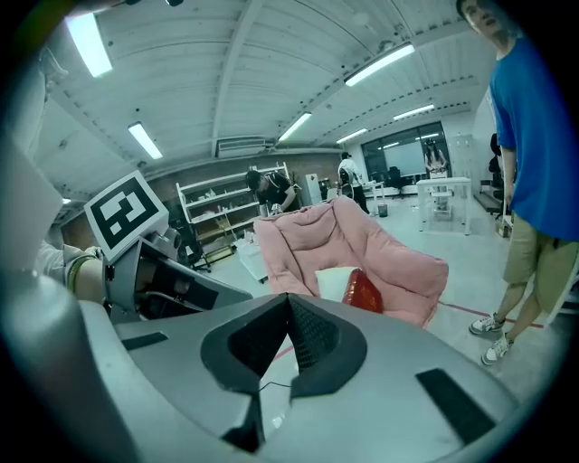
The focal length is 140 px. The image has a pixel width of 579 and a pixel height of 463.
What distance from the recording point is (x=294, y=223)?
72.1 centimetres

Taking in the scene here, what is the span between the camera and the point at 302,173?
448.2 centimetres

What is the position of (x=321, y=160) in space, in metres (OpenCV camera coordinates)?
(1.226, -2.704, 4.869)

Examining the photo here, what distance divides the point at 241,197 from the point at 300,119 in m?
2.407

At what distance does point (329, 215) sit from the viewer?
30.49 inches

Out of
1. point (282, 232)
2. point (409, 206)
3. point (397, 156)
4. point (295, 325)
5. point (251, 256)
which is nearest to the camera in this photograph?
point (295, 325)

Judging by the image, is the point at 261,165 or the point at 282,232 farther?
the point at 261,165

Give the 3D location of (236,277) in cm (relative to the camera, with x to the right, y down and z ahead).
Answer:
(-82.2, 72.2, 197.4)

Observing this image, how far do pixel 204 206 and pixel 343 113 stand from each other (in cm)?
444.3

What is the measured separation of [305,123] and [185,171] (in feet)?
11.640

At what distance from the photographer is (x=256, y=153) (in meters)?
3.744

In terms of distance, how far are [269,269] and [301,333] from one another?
47.0 centimetres

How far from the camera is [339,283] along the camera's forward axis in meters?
0.558

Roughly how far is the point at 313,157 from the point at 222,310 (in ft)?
17.935

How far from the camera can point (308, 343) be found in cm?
7.8

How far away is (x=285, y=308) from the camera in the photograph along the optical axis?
97 mm

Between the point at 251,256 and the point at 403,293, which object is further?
the point at 251,256

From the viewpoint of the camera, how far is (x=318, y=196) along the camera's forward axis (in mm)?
4425

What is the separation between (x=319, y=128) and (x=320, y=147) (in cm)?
112.4

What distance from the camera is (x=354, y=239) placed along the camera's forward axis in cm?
69.8

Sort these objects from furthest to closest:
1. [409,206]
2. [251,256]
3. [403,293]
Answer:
[409,206], [251,256], [403,293]

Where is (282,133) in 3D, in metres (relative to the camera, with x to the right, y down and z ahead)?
(-0.184, -2.518, 3.105)

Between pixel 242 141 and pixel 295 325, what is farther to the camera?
pixel 242 141
